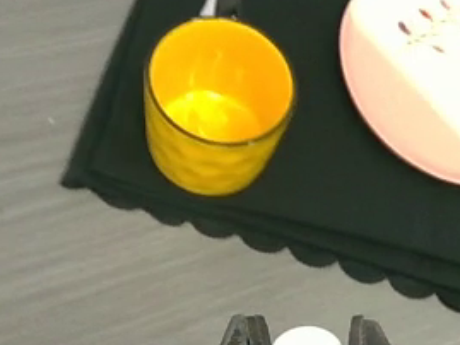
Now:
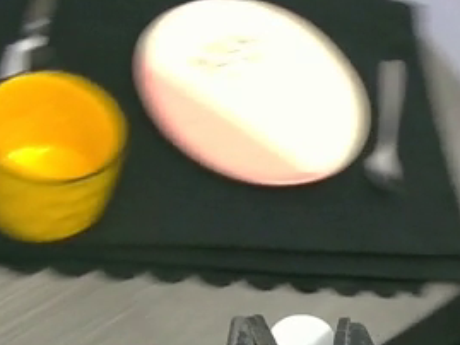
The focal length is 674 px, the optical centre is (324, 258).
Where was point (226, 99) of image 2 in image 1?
[425, 76]
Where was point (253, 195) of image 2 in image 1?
[429, 190]
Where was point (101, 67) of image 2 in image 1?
[301, 19]
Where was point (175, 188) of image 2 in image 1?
[343, 165]
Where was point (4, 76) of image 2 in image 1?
[198, 14]
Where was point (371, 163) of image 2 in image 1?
out of view
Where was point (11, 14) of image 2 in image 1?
out of view
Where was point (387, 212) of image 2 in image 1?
out of view
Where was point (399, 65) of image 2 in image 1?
out of view
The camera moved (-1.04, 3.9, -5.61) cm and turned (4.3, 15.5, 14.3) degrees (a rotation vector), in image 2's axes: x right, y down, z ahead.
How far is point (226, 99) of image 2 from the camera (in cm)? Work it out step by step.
Match in image 1: (425, 76)
Lens distortion: small
Corrected for the turn = (425, 76) rotated by (-4.3, -15.5, -14.3) degrees = (202, 132)
Parallax in y = 132 - 99 = 33 px
Pixels from centre = 132 - 258 = -126 px
Depth = (focal length * move down - pixels from centre * move ahead) / parallax = (674 * 3.9 - (-126) * (-5.61)) / 33 = (2628.6 - 706.86) / 33 = 1921.74 / 33 = 58.2 cm
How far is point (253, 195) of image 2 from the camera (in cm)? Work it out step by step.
Match in image 1: (429, 190)
Lens distortion: small
Corrected for the turn = (429, 190) rotated by (-4.3, -15.5, -14.3) degrees = (234, 240)
Parallax in y = 240 - 195 = 45 px
Pixels from centre = 240 - 258 = -18 px
Depth = (focal length * move down - pixels from centre * move ahead) / parallax = (674 * 3.9 - (-18) * (-5.61)) / 45 = (2628.6 - 100.98) / 45 = 2527.62 / 45 = 56.2 cm
